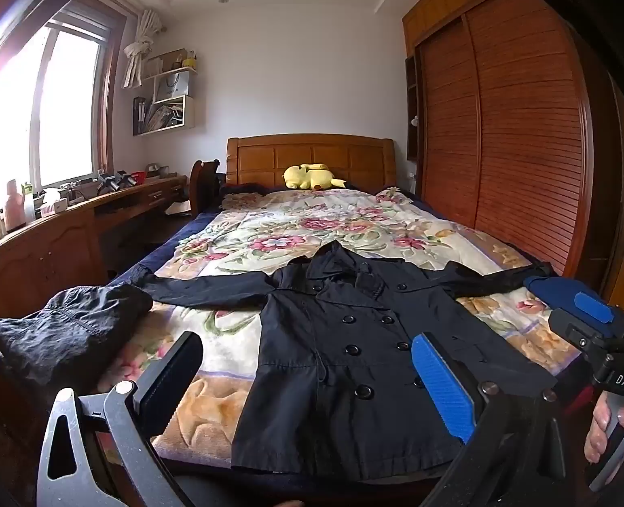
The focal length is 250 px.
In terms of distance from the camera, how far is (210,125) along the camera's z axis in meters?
1.815

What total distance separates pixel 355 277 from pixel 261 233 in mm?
509

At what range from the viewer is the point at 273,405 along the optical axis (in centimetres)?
25.6

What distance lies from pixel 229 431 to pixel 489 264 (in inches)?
32.76

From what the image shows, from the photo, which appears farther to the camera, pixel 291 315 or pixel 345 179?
pixel 345 179

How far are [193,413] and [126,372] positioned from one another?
0.167 m

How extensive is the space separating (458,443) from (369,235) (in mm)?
835

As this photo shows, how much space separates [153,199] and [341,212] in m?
1.278

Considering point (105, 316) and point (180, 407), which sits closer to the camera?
point (180, 407)

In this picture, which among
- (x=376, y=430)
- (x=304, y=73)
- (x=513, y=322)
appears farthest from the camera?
(x=304, y=73)

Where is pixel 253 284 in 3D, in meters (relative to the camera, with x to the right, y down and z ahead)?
(-0.128, 0.068, 0.537)

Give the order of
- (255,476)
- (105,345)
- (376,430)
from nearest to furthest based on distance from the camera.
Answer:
1. (255,476)
2. (376,430)
3. (105,345)

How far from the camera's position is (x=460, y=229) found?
0.898 metres

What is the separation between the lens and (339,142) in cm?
190.4

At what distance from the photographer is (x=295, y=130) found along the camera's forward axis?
6.229ft

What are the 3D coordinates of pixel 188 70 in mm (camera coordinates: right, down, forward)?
(-997, -1532, 1450)

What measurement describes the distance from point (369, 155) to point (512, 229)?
1370 mm

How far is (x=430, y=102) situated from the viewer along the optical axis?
137.3 cm

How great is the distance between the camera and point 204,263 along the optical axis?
0.729 metres

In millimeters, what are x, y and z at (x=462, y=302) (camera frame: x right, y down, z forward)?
(376, 116, 531)

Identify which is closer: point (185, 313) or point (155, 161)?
point (185, 313)

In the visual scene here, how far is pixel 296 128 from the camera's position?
1894 millimetres

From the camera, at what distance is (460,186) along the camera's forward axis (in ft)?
4.003
